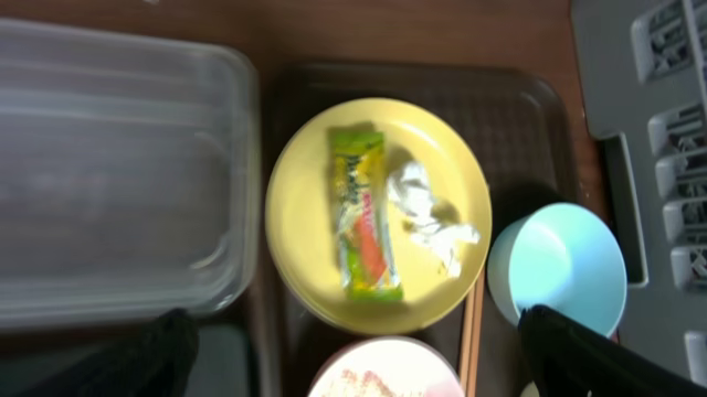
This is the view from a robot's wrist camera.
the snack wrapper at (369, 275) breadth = 4 cm
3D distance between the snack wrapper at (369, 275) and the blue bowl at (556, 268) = 19 cm
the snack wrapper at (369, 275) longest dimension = 14 cm
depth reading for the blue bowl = 33 cm
